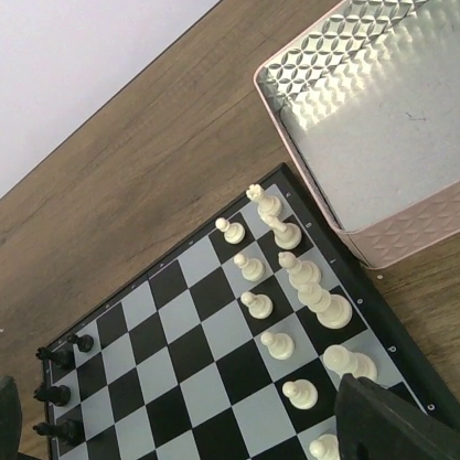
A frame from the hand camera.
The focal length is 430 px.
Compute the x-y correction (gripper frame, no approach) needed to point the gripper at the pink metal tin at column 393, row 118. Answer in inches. Shift 5.8 in to the right and 1.2 in up.
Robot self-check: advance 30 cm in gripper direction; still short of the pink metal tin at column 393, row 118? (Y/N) N
